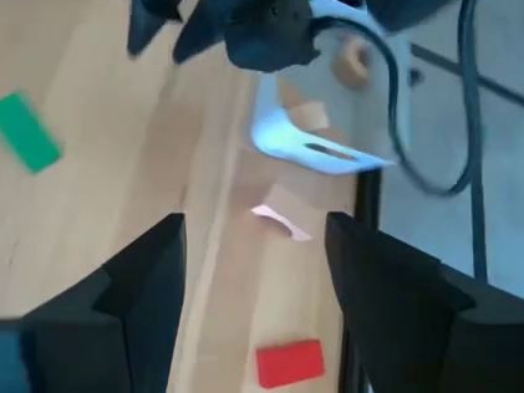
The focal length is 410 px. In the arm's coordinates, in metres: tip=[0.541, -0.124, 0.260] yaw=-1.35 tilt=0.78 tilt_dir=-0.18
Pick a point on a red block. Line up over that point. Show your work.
Red block: pixel (290, 363)
Spot straight below the gripper: (116, 288)
Error right in the picture ≈ 0.157 m
Error up in the picture ≈ -0.062 m
Picture right, in the arm's axes = (cos(yaw), sin(yaw)) = (cos(-1.35), sin(-1.35)) = (0.219, -0.976)
Picture up, in the arm's axes = (-sin(yaw), cos(yaw)) = (0.976, 0.219)
Move = error right × picture right + error up × picture up = 0.157 × (0.219, -0.976) + (-0.062) × (0.976, 0.219) = (-0.026, -0.167) m
Goal = tip + move = (0.541, -0.124) + (-0.026, -0.167) = (0.515, -0.291) m
Distance to move = √((-0.026)² + (-0.167)²) = 0.169 m
Lined up to begin with (within 0.02 m)? 0.169 ≥ 0.02, so no
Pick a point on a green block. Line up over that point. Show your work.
Green block: pixel (11, 112)
Spot straight below the gripper: (116, 288)
Error right in the picture ≈ -0.100 m
Error up in the picture ≈ 0.135 m
Picture right, in the arm's axes = (cos(yaw), sin(yaw)) = (cos(-1.35), sin(-1.35)) = (0.219, -0.976)
Picture up, in the arm's axes = (-sin(yaw), cos(yaw)) = (0.976, 0.219)
Move = error right × picture right + error up × picture up = -0.100 × (0.219, -0.976) + 0.135 × (0.976, 0.219) = (0.110, 0.127) m
Goal = tip + move = (0.541, -0.124) + (0.110, 0.127) = (0.651, 0.003) m
Distance to move = √(0.110² + 0.127²) = 0.168 m
Lined up to begin with (within 0.02 m)? 0.168 ≥ 0.02, so no
